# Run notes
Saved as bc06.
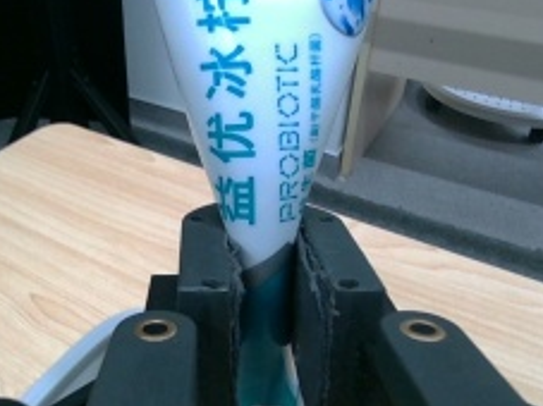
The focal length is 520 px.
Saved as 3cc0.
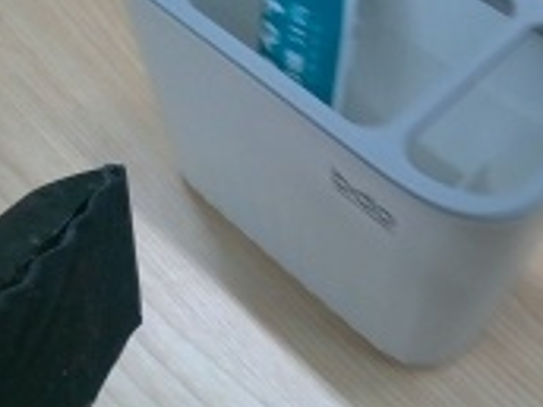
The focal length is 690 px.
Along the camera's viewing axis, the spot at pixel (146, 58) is 8.9 inches out.
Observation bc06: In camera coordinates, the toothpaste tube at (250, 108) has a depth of 3.1 inches.
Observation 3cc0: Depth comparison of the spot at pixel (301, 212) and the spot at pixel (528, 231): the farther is the spot at pixel (301, 212).
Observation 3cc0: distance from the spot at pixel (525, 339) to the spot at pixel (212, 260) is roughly 4.8 inches
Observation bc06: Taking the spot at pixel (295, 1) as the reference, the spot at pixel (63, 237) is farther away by 11.5 inches.
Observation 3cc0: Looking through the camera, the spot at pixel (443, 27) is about 8.4 inches away.
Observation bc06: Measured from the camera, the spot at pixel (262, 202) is 3.4 inches away.
